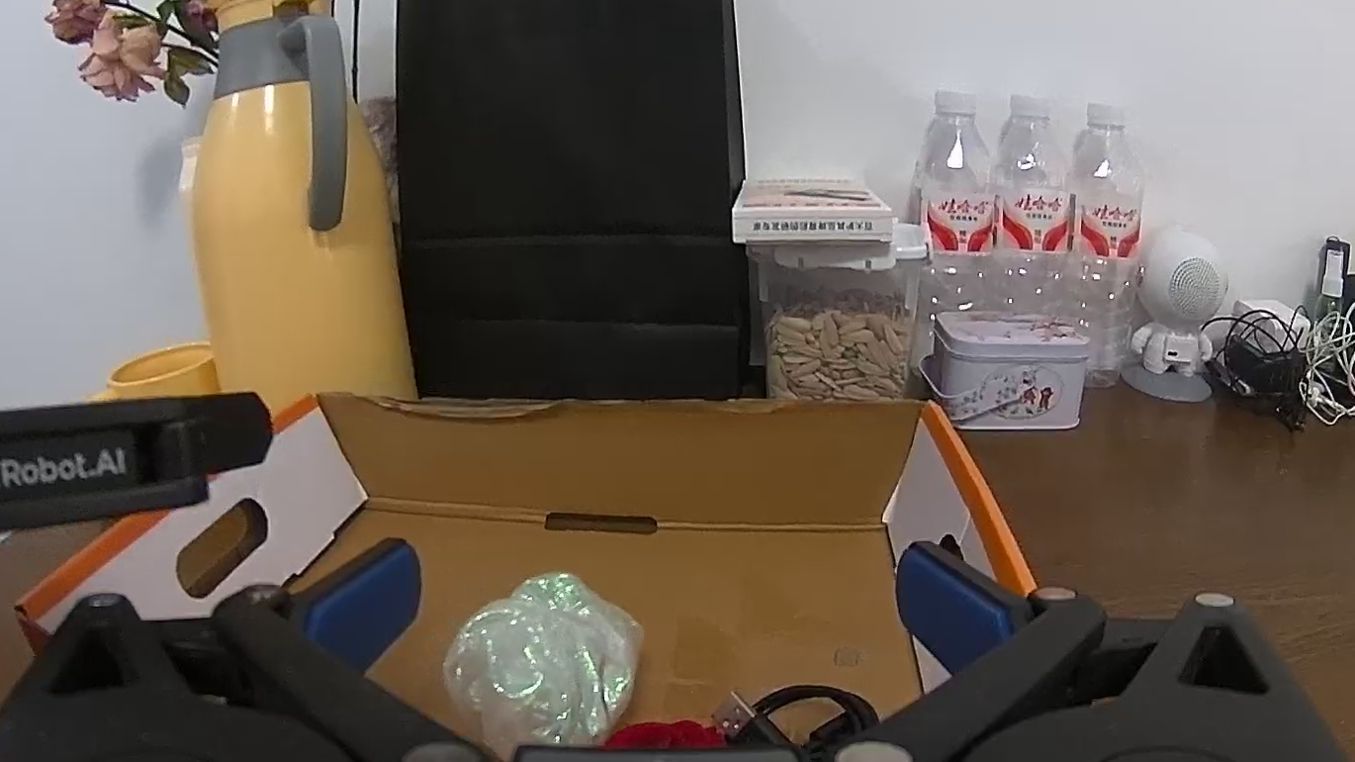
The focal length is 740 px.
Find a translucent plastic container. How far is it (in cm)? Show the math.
Position in the image: (838, 304)
Edge pixels: (764, 324), (919, 309)
Size in pixels = √((919 − 764)² + (324 − 309)²) = 156 px
Physical size ≈ 10.5 cm
Distance from the camera = focal length × physical size / size in pixels = 740 × 10.5 / 156 = 49.8 cm
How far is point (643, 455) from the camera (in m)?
0.368
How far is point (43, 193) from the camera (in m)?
0.740
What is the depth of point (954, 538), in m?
0.259
